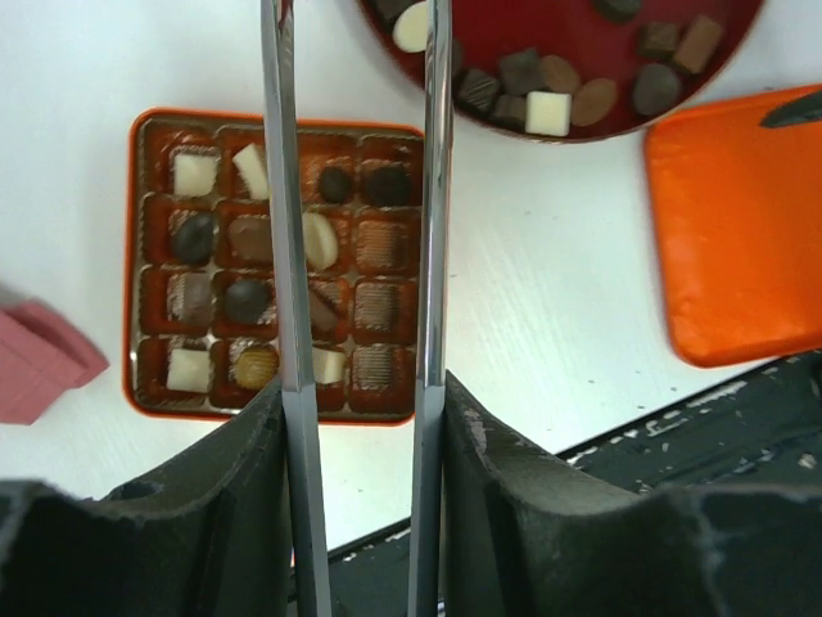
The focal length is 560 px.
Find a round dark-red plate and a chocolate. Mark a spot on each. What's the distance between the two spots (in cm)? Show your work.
Round dark-red plate: at (502, 26), depth ≈ 38.0 cm
Chocolate: at (193, 238), depth ≈ 34.7 cm
Offset across the image ≈ 25.2 cm
Depth offset = 38.0 − 34.7 = 3.3 cm
Straight-line distance = √(offset across the image² + depth offset²) = √(25.2² + 3.3²) = 25.4 cm
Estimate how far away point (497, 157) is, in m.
0.39
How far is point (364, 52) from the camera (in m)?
0.38
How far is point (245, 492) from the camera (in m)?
0.07
